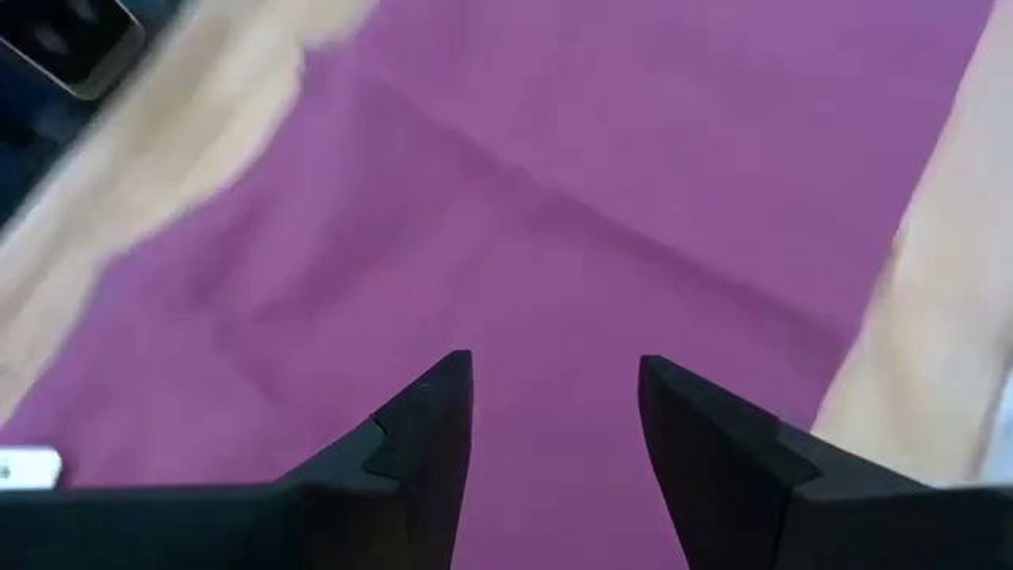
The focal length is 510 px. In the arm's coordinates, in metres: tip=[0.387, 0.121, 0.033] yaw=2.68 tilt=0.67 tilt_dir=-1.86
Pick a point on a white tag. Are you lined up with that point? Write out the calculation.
White tag: pixel (29, 464)
Where the gripper would land if it went straight down: (566, 396)
Gap right in the picture ≈ -0.178 m
Gap up in the picture ≈ -0.021 m
Picture right, in the arm's axes = (cos(yaw), sin(yaw)) = (cos(2.68), sin(2.68)) = (-0.895, 0.445)
Picture up, in the arm's axes = (-sin(yaw), cos(yaw)) = (-0.445, -0.895)
Move = gap right · picture right + gap up · picture up = -0.178 · (-0.895, 0.445) + (-0.021) · (-0.445, -0.895) = (0.169, -0.060) m
Target = tip + move = (0.387, 0.121) + (0.169, -0.060) = (0.556, 0.061) m
Distance to move = √(0.169² + (-0.060)²) = 0.179 m
Lined up (within 0.02 m)? 0.179 ≥ 0.02, so no
